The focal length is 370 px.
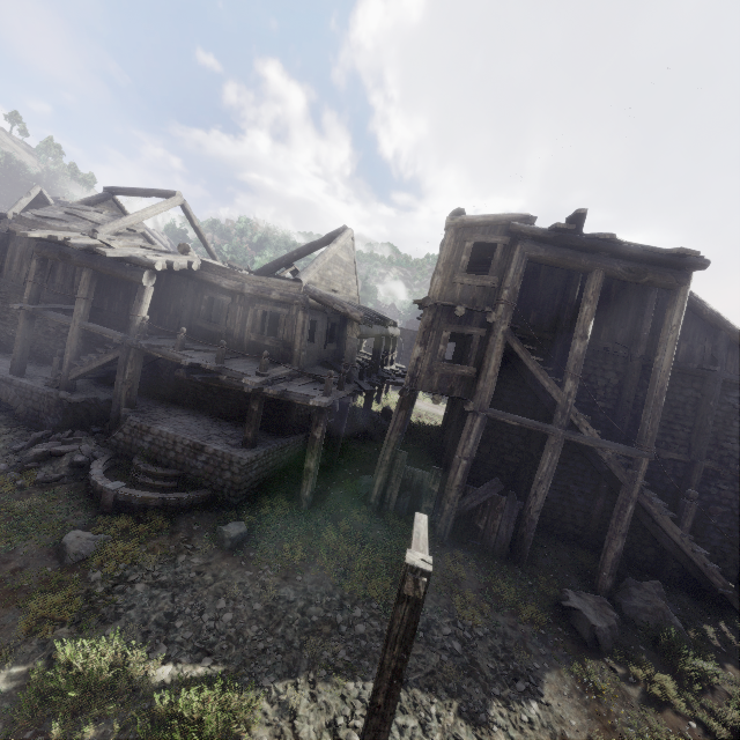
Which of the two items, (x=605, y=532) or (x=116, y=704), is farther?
(x=605, y=532)

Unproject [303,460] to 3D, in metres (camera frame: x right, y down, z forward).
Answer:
(-2.50, 3.41, 13.91)

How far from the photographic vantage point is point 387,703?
3.91 meters

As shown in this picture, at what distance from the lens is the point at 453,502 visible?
1125 centimetres

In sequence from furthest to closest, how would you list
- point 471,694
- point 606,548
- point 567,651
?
point 606,548 > point 567,651 > point 471,694

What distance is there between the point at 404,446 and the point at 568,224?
1063 cm

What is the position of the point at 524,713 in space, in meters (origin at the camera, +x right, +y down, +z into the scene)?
(3.00, 6.69, 7.19)

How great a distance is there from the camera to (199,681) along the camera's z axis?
6.56 meters

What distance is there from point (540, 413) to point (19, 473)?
16.0 m

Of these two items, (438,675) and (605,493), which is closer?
(438,675)

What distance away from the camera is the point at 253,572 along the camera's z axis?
8.91 meters

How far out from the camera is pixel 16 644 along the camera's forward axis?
6559 millimetres

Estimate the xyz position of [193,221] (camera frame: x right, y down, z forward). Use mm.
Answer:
(-9561, -8056, 20062)

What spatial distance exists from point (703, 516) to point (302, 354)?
14.5 meters

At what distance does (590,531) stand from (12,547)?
53.4 feet

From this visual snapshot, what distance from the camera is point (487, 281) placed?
11.3m

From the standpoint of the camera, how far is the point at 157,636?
7.13 m

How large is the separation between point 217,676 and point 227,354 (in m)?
9.46

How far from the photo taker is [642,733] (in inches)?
287

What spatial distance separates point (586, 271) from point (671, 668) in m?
10.3

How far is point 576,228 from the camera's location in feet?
33.9

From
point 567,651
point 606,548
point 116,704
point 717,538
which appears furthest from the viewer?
point 717,538

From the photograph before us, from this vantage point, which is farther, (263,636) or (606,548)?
(606,548)
